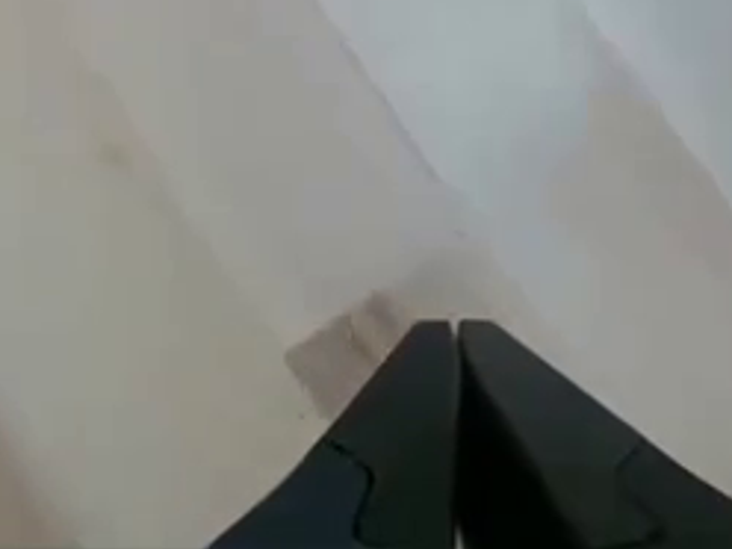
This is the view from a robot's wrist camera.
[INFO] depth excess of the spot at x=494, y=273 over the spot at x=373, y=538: 11.9 centimeters
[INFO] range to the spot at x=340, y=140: 18.4 centimeters
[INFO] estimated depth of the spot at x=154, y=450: 18.2 centimeters
